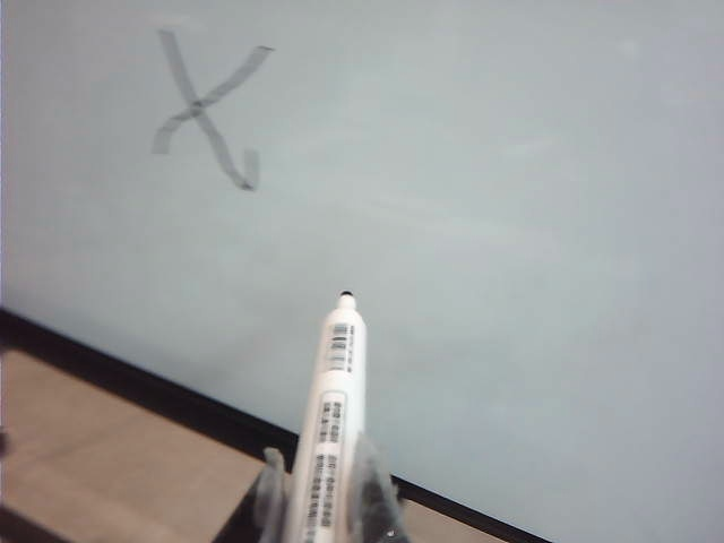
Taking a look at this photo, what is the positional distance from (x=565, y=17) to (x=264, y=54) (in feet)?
0.600

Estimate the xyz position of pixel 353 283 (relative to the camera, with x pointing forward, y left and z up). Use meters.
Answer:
(0.350, 0.010, -0.009)

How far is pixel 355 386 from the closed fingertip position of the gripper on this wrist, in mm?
27

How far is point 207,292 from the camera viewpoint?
1.362ft

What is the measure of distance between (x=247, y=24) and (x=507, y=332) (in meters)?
0.257

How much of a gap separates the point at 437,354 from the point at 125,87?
30.3 cm

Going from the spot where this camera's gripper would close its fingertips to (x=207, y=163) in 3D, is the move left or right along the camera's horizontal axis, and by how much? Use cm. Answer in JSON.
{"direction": "left", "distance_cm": 10.9}

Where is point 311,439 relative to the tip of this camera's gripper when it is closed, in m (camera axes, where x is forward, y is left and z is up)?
(0.008, 0.002, 0.003)

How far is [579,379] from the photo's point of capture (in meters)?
0.314

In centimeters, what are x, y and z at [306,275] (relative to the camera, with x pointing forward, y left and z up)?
(36.8, 4.5, -0.4)

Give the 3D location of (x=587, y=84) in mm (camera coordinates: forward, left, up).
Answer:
(260, -110, 93)

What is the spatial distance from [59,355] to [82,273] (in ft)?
0.325

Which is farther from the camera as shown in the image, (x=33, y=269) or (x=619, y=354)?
(x=33, y=269)

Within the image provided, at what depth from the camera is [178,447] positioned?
0.469m

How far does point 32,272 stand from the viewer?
486 mm

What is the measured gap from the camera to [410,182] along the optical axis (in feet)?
1.024

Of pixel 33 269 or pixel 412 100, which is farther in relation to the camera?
pixel 33 269

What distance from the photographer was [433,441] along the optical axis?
1.196 ft

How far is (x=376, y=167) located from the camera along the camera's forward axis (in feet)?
1.047

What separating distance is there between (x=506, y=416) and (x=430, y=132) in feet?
0.619

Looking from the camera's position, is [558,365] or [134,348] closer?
[558,365]

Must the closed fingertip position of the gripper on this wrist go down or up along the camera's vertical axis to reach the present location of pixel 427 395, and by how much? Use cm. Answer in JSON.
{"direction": "down", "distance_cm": 4.9}

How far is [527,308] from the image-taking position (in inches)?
12.21

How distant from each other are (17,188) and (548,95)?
1.482 feet

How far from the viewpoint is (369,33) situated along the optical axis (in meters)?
0.299
